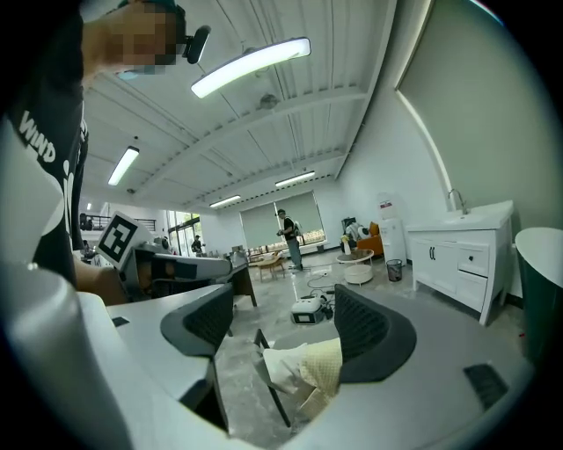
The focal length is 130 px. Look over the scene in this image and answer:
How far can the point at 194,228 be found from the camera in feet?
16.700

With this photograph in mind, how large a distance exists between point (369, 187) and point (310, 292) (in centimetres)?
252.7

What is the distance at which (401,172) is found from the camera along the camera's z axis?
1518mm

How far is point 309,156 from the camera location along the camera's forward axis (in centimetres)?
322.1

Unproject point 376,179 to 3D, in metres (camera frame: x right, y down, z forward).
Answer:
(1.882, -0.869, 2.251)

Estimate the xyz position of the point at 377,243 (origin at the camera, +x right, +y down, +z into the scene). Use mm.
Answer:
(1913, 412, 2316)

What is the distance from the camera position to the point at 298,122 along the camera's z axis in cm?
201.7

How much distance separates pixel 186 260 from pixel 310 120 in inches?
107.43

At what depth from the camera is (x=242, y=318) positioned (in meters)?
1.564

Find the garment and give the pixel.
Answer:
(303, 369)

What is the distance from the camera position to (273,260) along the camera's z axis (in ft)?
10.612

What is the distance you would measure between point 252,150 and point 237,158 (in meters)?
0.405

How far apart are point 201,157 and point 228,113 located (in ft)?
3.828

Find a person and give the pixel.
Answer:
(287, 237)

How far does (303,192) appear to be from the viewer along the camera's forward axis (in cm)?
459.2

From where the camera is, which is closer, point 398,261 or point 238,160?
point 398,261

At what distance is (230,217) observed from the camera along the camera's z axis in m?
4.935

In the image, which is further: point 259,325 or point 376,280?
point 376,280

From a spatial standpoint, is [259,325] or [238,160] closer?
[259,325]
